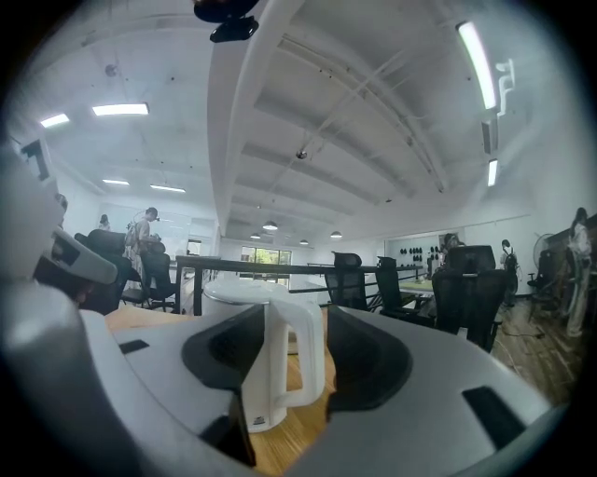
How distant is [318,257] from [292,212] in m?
2.452

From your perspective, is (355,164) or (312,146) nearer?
(312,146)

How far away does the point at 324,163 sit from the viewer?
11.711 feet

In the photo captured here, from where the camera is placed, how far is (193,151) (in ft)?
9.556

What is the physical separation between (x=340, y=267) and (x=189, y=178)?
5.727 m

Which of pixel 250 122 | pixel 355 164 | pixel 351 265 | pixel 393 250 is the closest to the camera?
pixel 351 265

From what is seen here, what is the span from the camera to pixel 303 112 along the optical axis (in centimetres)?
207.0

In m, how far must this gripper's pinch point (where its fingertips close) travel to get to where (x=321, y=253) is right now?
6.635

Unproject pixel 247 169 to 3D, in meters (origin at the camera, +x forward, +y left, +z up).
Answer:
(3.896, 1.568, 2.055)

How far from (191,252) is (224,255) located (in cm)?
136.7

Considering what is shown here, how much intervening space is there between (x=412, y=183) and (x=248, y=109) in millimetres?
4959

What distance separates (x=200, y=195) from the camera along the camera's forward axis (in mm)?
4676

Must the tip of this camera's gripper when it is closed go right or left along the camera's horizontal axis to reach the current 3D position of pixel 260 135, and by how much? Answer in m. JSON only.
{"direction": "left", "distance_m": 0.861}

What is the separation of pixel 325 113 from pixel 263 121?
1.219 metres

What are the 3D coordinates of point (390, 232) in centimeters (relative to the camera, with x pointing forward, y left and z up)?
(488.8, -353.7, 15.4)

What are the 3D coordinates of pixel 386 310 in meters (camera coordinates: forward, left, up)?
(1.166, -0.868, -0.740)

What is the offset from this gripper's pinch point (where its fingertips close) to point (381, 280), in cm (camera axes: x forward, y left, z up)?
(126.0, -91.1, -43.4)

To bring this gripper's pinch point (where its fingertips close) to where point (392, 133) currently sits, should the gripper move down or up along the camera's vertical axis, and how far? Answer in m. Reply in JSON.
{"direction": "up", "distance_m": 2.162}

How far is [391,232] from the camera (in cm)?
485.9

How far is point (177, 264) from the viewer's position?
2.680 feet

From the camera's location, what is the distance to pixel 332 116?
1951mm

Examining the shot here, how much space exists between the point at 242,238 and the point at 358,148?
5428mm

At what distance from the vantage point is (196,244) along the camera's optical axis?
15.405 ft

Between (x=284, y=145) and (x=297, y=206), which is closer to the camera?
(x=284, y=145)

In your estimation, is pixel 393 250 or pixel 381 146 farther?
pixel 393 250

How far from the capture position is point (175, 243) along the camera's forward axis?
431.1cm

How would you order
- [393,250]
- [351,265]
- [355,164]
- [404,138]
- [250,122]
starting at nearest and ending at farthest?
[351,265] < [404,138] < [250,122] < [355,164] < [393,250]
